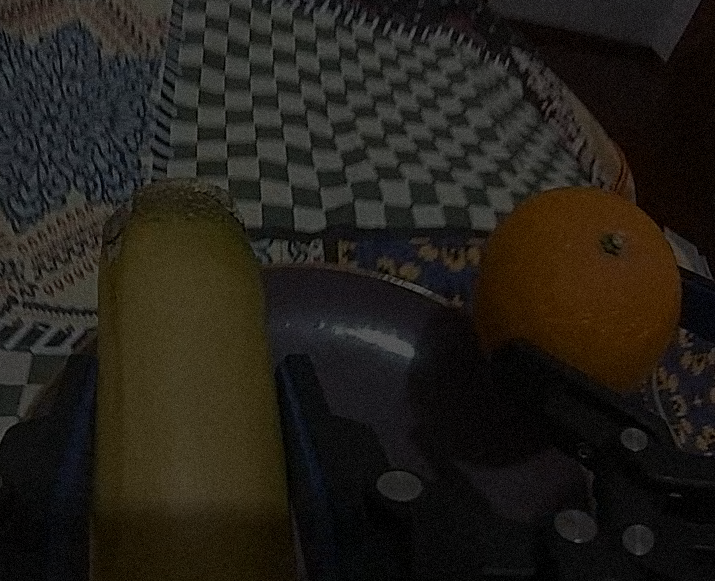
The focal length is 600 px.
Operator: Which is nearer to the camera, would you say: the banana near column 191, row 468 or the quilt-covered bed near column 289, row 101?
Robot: The banana sits closer.
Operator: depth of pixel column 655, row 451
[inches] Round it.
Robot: I'd say 5 in.
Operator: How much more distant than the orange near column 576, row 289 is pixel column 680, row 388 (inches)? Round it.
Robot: 5 in farther.
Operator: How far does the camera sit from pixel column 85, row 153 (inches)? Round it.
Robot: Roughly 10 in from the viewpoint.
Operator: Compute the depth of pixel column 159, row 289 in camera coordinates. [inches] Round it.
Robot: Looks like 4 in.
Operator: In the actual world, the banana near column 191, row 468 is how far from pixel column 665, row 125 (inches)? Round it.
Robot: Approximately 83 in.
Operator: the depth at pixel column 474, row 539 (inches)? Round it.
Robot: Maybe 3 in.
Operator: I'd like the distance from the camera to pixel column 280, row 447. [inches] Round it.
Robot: That's 4 in.
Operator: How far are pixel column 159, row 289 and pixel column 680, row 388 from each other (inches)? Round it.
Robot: About 11 in apart.
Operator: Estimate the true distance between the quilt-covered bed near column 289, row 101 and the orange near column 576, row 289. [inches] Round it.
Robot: roughly 9 in
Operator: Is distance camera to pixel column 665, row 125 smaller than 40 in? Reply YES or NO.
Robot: NO.
